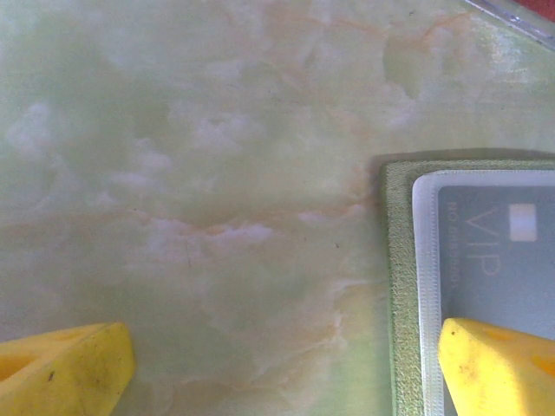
Please tell me the depth of point (70, 110) as seen from the camera. (Unit: mm)

94 millimeters

Camera distance of point (100, 184) (mm)?

94 millimeters

Tell me the distance from the camera to point (453, 196). (Unit: mm)

96 millimeters

Is it more than 200 millimeters from the camera to point (229, 69)? Yes or no?

no

Find the depth of point (402, 138). (Unit: mm)

108 millimeters

What's the distance to point (362, 266) from the camera position (mm)?

104 millimeters

Report the depth value at point (158, 151). (Unit: mm)

97 millimeters

